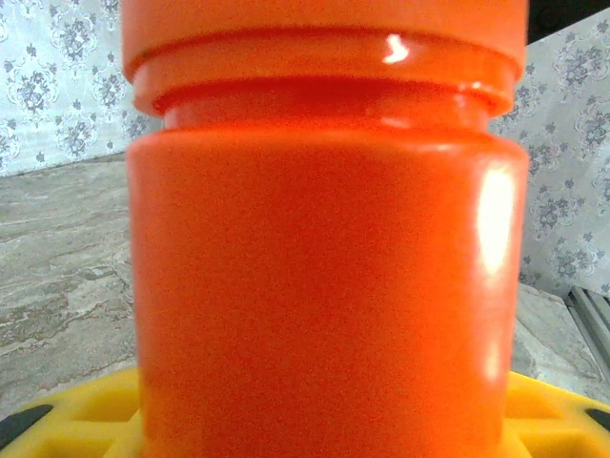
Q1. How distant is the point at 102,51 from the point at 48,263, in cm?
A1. 34.5 centimetres

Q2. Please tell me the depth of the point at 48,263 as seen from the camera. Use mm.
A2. 332 millimetres

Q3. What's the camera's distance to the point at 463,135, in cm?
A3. 4.6 centimetres

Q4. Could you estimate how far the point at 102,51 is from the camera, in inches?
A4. 20.5 inches

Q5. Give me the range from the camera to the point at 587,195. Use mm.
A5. 534 millimetres

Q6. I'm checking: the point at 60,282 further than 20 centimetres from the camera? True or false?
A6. true

